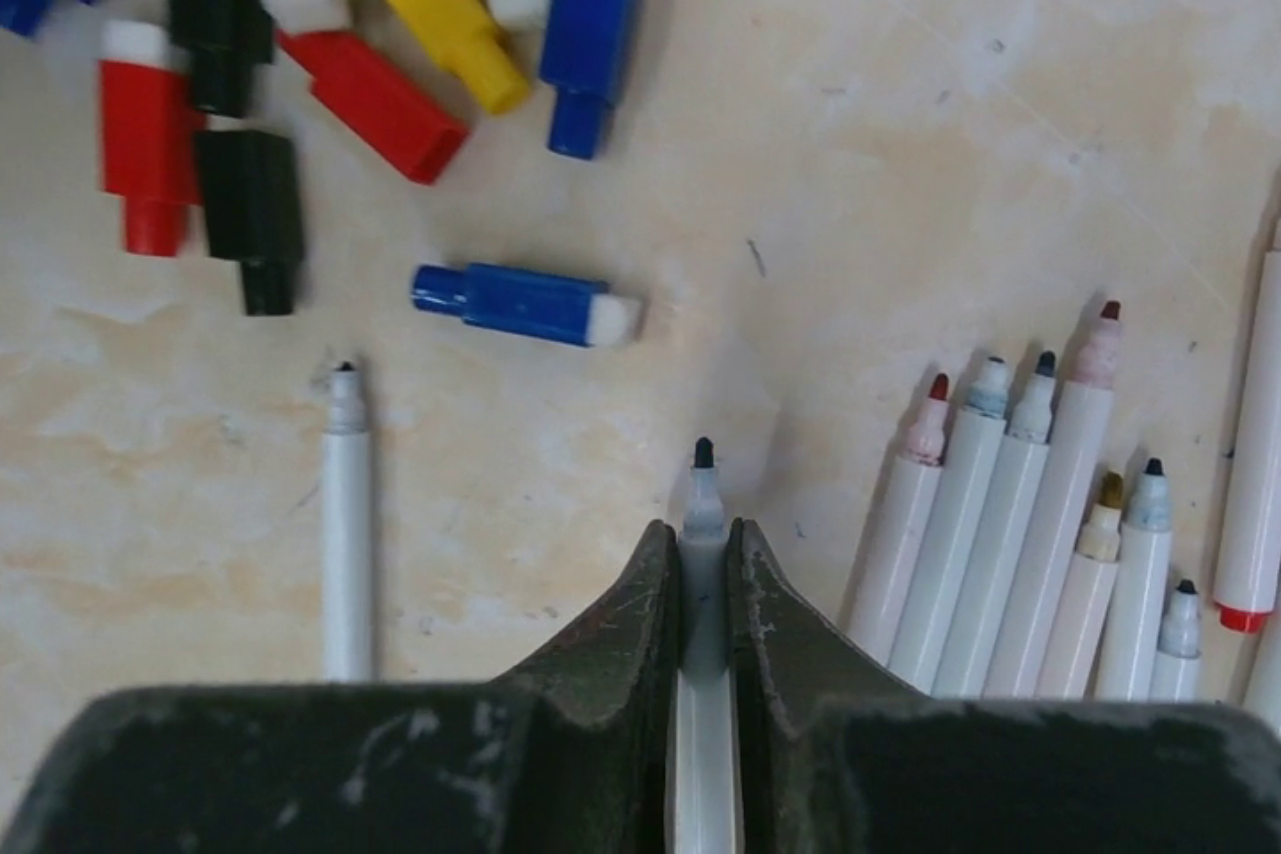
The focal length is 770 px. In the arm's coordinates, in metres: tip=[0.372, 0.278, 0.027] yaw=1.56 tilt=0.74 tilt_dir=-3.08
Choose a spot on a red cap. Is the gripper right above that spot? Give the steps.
Red cap: pixel (1242, 621)
Spot straight below the gripper: (714, 527)
Error right in the picture ≈ 0.101 m
Error up in the picture ≈ -0.015 m
Picture right, in the arm's axes = (cos(yaw), sin(yaw)) = (cos(1.56), sin(1.56)) = (0.011, 1.000)
Picture up, in the arm's axes = (-sin(yaw), cos(yaw)) = (-1.000, 0.011)
Move = error right * picture right + error up * picture up = 0.101 * (0.011, 1.000) + (-0.015) * (-1.000, 0.011) = (0.016, 0.101) m
Goal = tip + move = (0.372, 0.278) + (0.016, 0.101) = (0.388, 0.379) m
Length of the move = sqrt(0.016^2 + 0.101^2) = 0.102 m
Lined up (within 0.02 m)? 0.102 >= 0.02, so no
